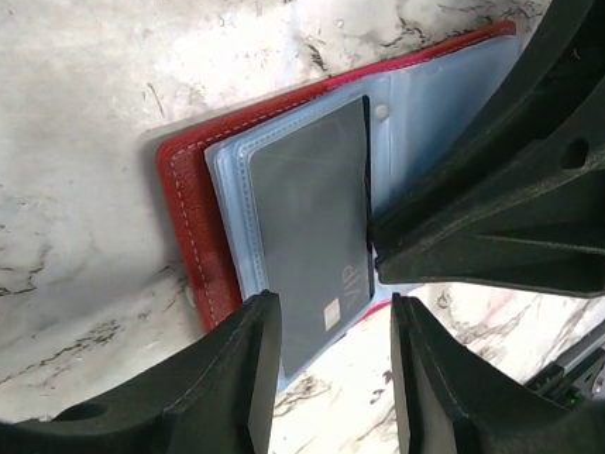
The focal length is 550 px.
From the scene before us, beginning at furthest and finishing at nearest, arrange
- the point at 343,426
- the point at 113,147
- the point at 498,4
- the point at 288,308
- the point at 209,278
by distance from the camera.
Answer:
the point at 343,426 → the point at 498,4 → the point at 288,308 → the point at 209,278 → the point at 113,147

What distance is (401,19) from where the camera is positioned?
183 millimetres

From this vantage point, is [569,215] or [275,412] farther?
[275,412]

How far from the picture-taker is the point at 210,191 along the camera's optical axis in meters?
0.152

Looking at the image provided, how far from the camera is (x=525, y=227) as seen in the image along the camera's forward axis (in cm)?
17.7

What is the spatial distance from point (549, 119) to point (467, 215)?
41 mm

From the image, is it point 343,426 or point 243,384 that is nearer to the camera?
point 243,384

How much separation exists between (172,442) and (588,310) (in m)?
0.470

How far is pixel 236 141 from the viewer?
0.147 metres

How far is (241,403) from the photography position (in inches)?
4.07

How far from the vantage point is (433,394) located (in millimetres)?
80

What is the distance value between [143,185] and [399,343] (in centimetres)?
7.6

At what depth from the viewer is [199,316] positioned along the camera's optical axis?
0.558 feet

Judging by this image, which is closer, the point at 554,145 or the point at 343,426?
the point at 554,145

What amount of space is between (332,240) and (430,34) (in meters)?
0.082

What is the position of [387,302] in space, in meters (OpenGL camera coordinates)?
(0.036, -0.032, -0.229)

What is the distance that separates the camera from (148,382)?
0.088 meters

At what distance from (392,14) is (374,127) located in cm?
3.7

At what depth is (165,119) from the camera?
14.3 cm

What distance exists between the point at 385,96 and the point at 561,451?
157 millimetres

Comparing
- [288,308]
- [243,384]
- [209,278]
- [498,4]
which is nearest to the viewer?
[243,384]

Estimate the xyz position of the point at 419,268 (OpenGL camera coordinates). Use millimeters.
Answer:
(41, -15, -191)

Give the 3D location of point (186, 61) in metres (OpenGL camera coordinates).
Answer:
(-0.028, 0.041, -0.141)
